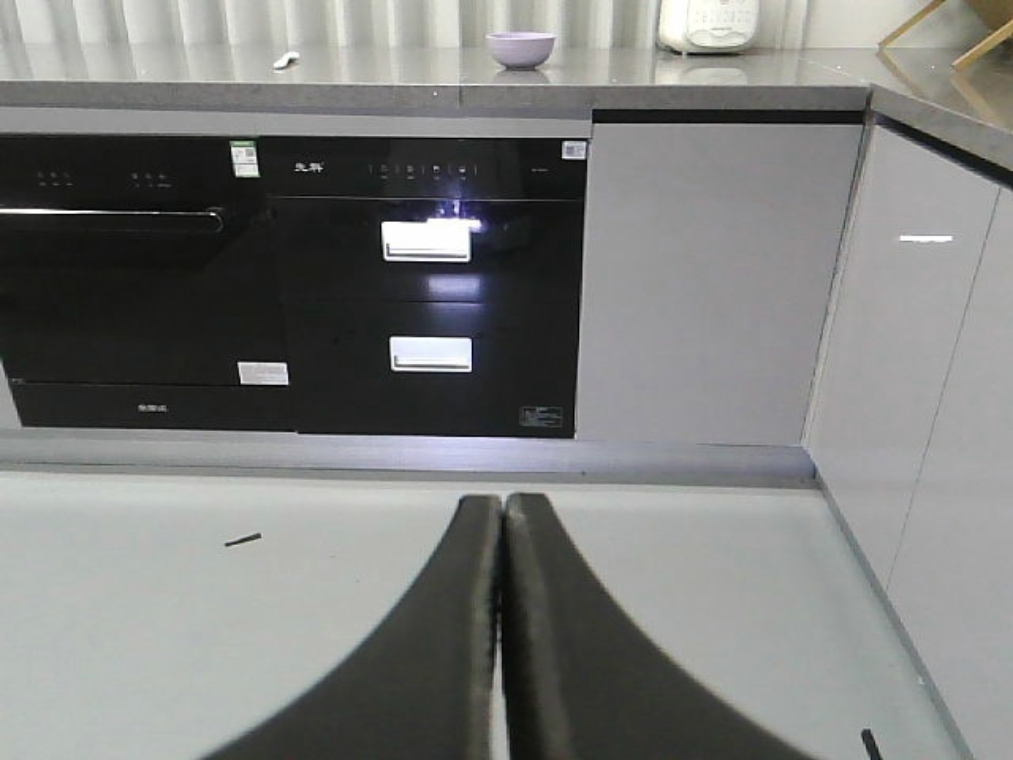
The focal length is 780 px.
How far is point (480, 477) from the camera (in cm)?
172.1
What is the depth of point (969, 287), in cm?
103.5
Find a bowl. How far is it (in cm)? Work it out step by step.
Location: (515, 48)
Opposite edges: (489, 50), (551, 50)
Size in the image = 551 - 489 = 62 px
Actual size: about 11.5 cm
Distance from the camera = focal length * actual size / size in the image = 780 * 11.5 / 62 = 144.7 cm
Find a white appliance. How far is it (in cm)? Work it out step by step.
Location: (690, 24)
Opposite edges: (659, 26), (757, 26)
Size in the image = 757 - 659 = 98 px
Actual size: about 20.7 cm
Distance from the camera = focal length * actual size / size in the image = 780 * 20.7 / 98 = 164.8 cm
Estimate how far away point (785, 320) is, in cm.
150.1
